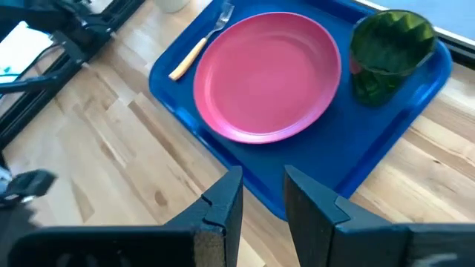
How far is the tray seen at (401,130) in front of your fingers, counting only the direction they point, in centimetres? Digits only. 21.6
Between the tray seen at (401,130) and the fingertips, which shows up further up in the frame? the tray seen at (401,130)
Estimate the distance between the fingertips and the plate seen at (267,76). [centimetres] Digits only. 35.0
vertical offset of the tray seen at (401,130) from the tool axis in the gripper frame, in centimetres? 5.5 down
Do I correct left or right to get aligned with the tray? right
